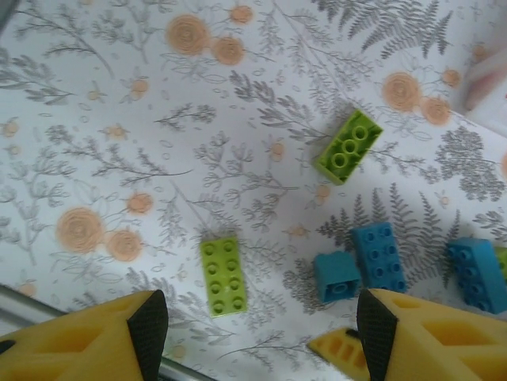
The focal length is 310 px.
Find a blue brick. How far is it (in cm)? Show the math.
Pixel: (481, 282)
Endpoints: (466, 237), (491, 311)
Size in pixels = sqrt((491 - 466)**2 + (311 - 237)**2) = 78 px
Real size ~ 6.7 cm
Depth = focal length * real size / size in pixels = 310 * 6.7 / 78 = 26.6 cm
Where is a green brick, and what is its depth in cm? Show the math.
Pixel: (344, 154)
Endpoints: (325, 177), (371, 119)
Size in pixels = sqrt((371 - 325)**2 + (177 - 119)**2) = 74 px
Real size ~ 6.7 cm
Depth = focal length * real size / size in pixels = 310 * 6.7 / 74 = 28.1 cm
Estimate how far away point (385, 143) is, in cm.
30.2
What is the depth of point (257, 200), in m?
0.286
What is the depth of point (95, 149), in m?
0.274
